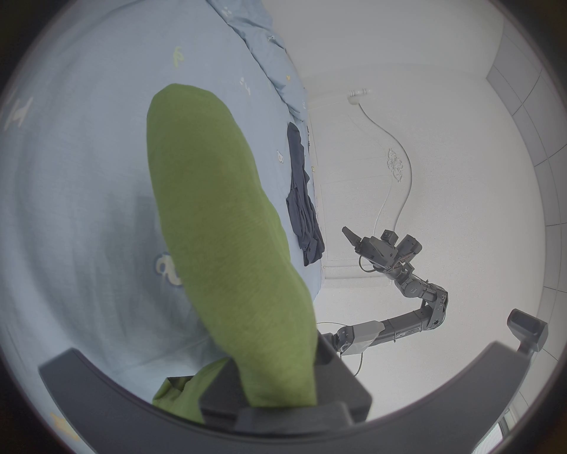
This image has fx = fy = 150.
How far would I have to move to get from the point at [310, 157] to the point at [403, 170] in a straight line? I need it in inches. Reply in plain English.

It comes to 24.9 in.

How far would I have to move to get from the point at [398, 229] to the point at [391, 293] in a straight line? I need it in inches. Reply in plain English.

It comes to 15.1 in.

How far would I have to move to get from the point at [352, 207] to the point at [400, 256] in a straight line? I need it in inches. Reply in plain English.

It comes to 24.3 in.

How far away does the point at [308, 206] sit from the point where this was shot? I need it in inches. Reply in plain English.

The point at [308, 206] sits about 24.7 in away.

